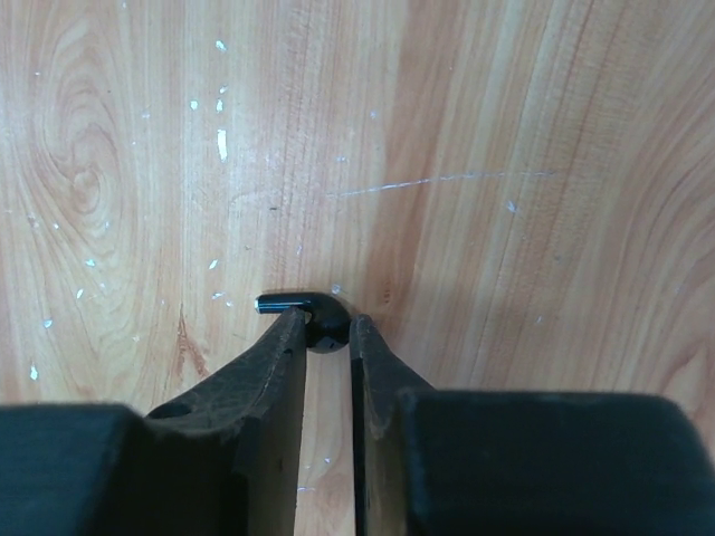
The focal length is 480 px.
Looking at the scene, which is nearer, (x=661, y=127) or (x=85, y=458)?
(x=85, y=458)

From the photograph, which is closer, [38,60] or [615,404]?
[615,404]

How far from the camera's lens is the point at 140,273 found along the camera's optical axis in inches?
6.26

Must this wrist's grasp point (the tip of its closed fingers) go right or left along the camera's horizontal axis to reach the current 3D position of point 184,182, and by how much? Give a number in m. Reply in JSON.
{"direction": "left", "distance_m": 0.043}

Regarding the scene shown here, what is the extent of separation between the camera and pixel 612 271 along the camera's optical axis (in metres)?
0.133

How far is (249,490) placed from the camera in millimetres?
68

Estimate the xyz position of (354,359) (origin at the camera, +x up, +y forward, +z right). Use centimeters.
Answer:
(-2.1, 11.3, -0.1)

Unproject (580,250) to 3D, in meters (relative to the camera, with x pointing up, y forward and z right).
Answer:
(0.005, 0.132, 0.061)

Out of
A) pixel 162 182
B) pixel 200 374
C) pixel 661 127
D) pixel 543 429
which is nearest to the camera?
pixel 543 429

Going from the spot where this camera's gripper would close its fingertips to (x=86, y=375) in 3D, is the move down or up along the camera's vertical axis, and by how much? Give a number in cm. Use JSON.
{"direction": "down", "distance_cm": 2.4}

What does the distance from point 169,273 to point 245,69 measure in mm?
70

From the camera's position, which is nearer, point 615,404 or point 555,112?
point 615,404

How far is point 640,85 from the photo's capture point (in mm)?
115

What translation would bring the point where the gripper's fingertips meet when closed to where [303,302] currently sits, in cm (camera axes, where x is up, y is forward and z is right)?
(0.7, 0.0, -0.8)

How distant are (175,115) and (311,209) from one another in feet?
0.156

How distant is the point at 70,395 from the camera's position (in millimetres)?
186

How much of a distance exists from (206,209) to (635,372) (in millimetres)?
138

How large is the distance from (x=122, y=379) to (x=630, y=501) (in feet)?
0.604

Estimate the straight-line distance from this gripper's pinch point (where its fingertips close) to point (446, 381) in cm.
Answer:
4.3

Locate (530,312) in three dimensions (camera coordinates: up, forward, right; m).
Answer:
(-0.013, 0.141, 0.050)

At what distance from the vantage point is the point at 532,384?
0.150 m

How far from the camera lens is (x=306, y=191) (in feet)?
0.456

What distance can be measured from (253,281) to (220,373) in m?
0.059

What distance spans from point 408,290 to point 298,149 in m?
0.052

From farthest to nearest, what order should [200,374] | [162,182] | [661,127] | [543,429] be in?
[200,374] → [162,182] → [661,127] → [543,429]

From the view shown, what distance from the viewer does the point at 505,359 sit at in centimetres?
14.8

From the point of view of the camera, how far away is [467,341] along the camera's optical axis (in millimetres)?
148
